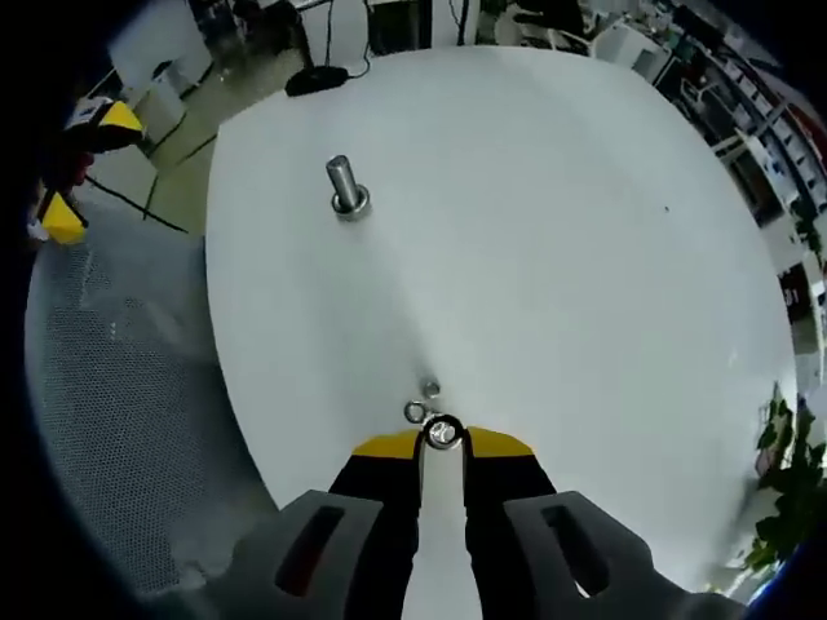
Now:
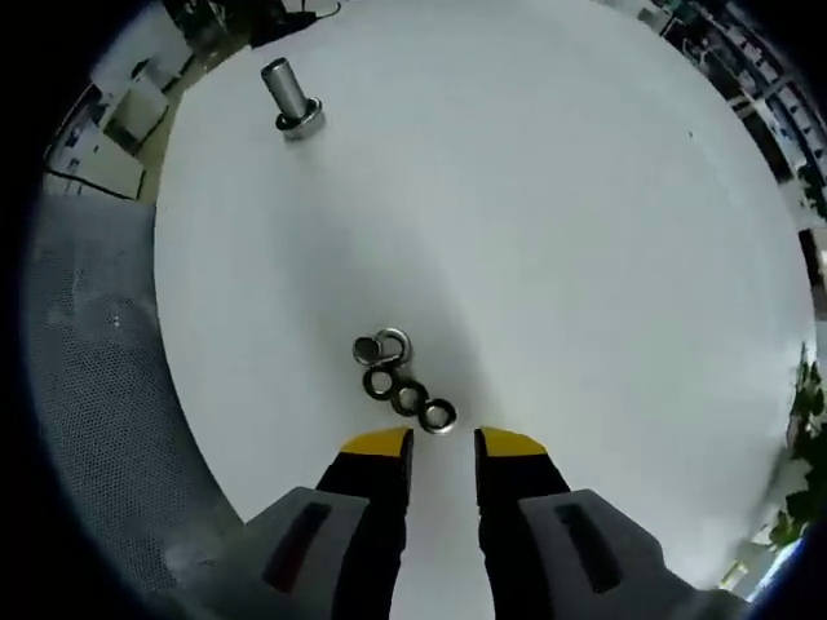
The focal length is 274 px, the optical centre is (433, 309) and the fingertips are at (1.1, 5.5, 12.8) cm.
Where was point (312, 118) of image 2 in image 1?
[363, 206]
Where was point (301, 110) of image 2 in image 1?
[354, 199]
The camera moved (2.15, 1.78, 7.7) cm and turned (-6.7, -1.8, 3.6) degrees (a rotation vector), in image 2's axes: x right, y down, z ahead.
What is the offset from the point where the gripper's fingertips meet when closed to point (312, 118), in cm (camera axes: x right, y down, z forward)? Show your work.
Same point in image 1: (363, 206)
Lens distortion: too large to triangulate
Depth ≈ 14.1 cm
Right of the camera ≈ -8.4 cm
Down from the camera ≈ -13.2 cm
From the fingertips = (right, down, depth) - fingertips = (-8.4, -13.2, 14.1) - (1.1, 5.5, 12.8) = (-9.5, -18.7, 1.3) cm
Is that point where the fingertips would close? no
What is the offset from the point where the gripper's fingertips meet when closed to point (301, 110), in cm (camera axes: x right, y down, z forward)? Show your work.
Same point in image 1: (354, 199)
Lens distortion: too large to triangulate
Depth ≈ 13.4 cm
Right of the camera ≈ -9.0 cm
Down from the camera ≈ -13.6 cm
From the fingertips = (right, down, depth) - fingertips = (-9.0, -13.6, 13.4) - (1.1, 5.5, 12.8) = (-10.1, -19.1, 0.6) cm
Is that point where the fingertips would close? no
